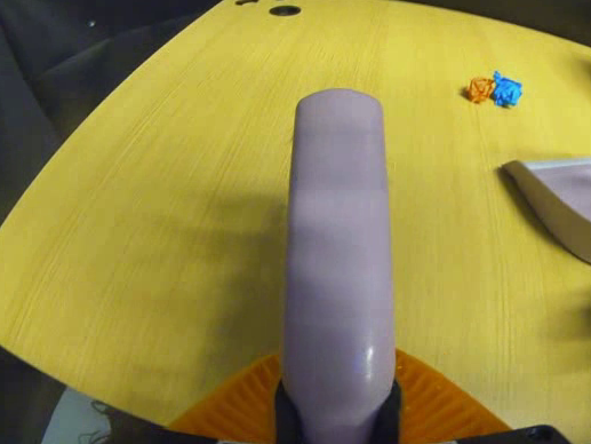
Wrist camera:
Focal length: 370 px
In terms of distance from the camera, does the point at column 68, row 171 exceed the point at column 281, row 10? Reply YES or NO.

NO

Of the point at column 192, row 207 and the point at column 334, row 363, which lies nearer to the camera?

the point at column 334, row 363

What is the Euclidean distance between the point at column 349, row 260 and the point at column 408, row 316? (in meters)

0.150 meters

Quick one: the point at column 408, row 316 or the point at column 210, row 132, which is farther out from the camera?

the point at column 210, row 132

Need depth of the point at column 349, row 260 from the camera. (in meters)

0.118 meters

If I drew a straight line from the point at column 210, row 132 to the point at column 334, row 363, how long would it be? (in meters)

0.305 meters

